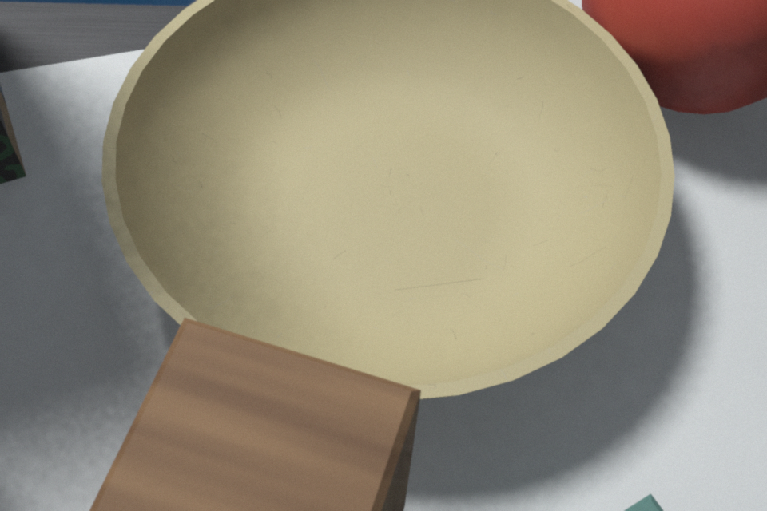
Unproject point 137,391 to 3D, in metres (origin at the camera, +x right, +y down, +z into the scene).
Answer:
(-0.056, 0.031, 0.226)

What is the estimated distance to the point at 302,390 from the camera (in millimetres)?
160

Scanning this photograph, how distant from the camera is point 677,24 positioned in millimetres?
234

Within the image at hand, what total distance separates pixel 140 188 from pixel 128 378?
0.044m

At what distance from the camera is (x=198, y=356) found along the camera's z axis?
0.163 meters

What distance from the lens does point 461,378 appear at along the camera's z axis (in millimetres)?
205

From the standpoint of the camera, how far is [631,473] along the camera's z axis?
0.219 m

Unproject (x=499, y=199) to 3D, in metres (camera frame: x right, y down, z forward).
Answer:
(0.029, -0.014, 0.253)

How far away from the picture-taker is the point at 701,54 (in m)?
0.237

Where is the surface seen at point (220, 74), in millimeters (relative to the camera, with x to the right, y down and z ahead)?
(-42, -46, 257)

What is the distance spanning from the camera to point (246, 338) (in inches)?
6.51

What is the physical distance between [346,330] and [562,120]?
3.13 inches

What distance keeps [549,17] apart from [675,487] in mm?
120

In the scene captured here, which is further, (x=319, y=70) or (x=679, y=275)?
(x=319, y=70)

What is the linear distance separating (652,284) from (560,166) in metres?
0.037

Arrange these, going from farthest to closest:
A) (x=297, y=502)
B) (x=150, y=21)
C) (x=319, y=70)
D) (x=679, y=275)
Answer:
(x=150, y=21), (x=319, y=70), (x=679, y=275), (x=297, y=502)

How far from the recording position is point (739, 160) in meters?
0.267

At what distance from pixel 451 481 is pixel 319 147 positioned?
0.308 feet

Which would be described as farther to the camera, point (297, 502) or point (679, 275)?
point (679, 275)

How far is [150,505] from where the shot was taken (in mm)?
149

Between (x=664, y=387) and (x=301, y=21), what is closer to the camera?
(x=664, y=387)

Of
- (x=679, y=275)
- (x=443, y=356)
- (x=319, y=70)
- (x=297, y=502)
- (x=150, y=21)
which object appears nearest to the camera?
(x=297, y=502)
